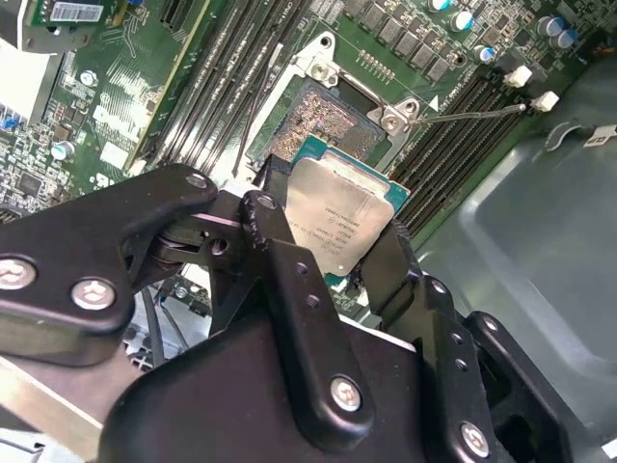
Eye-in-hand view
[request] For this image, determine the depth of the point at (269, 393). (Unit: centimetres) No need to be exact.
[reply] 7 cm
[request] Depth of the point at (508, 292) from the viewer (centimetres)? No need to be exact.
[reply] 17 cm
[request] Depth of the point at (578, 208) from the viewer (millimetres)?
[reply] 166 mm
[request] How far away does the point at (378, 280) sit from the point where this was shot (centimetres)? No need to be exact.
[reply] 14 cm
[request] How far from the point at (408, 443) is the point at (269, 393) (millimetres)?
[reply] 28 mm
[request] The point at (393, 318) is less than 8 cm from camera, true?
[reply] no
